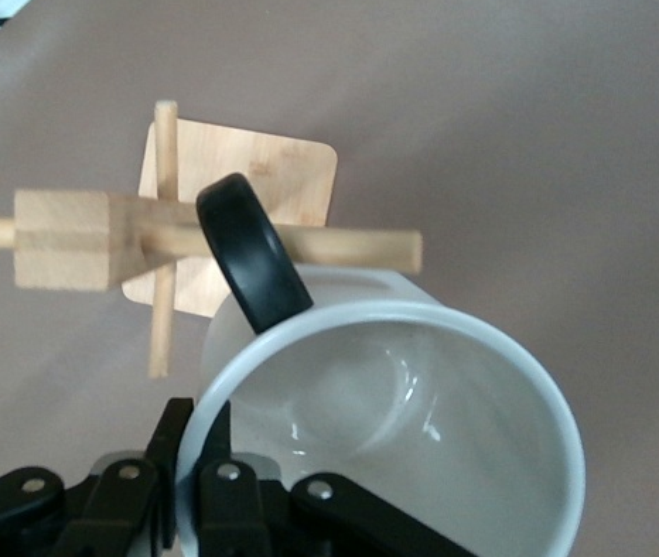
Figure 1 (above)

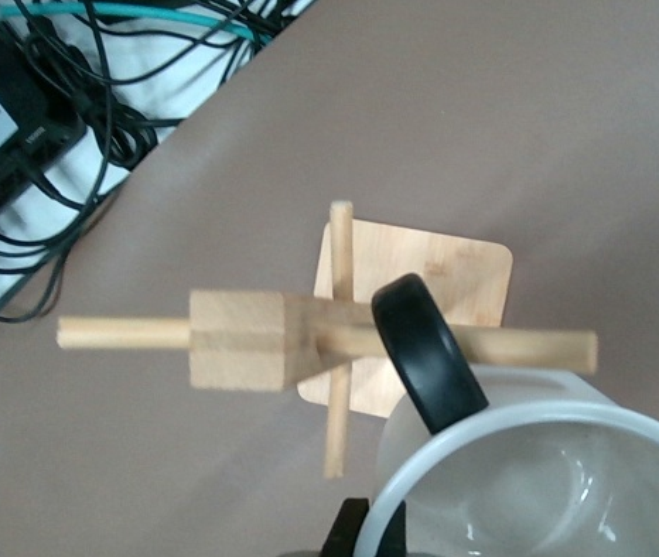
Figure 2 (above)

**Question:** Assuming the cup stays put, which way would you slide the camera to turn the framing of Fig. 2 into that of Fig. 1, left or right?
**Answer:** right

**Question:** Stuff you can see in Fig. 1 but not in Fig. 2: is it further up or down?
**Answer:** down

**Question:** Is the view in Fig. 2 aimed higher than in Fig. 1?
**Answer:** yes

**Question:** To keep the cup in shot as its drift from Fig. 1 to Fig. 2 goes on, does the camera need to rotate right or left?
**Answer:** right

